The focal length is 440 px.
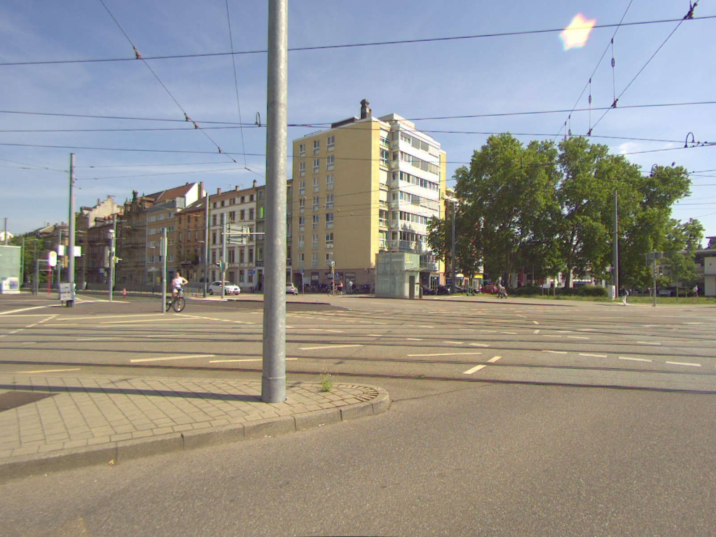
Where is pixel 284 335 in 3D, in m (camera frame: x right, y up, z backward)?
(-1.78, -1.57, -10.63)

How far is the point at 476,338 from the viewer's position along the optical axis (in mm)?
10859

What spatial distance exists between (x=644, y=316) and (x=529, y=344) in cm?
1200

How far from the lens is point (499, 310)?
21497mm

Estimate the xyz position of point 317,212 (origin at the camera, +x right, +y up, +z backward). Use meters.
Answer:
(-6.00, 7.92, -64.92)

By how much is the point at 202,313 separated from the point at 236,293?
74.5 ft

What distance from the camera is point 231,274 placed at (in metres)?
78.9

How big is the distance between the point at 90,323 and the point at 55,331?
2.05m

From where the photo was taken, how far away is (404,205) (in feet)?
207

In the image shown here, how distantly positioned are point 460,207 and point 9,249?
49688 mm

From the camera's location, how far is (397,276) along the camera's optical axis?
42.1 metres

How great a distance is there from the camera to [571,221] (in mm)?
58778

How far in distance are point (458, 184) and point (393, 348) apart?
5579 centimetres

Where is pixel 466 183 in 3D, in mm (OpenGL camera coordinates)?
(15182, 11465, -61919)

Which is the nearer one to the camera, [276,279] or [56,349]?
[276,279]

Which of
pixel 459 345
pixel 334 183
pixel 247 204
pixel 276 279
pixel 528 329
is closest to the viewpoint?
pixel 276 279

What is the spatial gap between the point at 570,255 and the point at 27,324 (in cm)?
5577

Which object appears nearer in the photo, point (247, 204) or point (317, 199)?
point (317, 199)

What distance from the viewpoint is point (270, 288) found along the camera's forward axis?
183 inches

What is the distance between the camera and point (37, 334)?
1040 cm

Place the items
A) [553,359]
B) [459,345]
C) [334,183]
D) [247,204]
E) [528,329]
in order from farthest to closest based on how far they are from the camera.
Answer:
1. [247,204]
2. [334,183]
3. [528,329]
4. [459,345]
5. [553,359]

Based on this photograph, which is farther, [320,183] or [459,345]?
[320,183]

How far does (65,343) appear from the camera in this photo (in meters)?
9.20
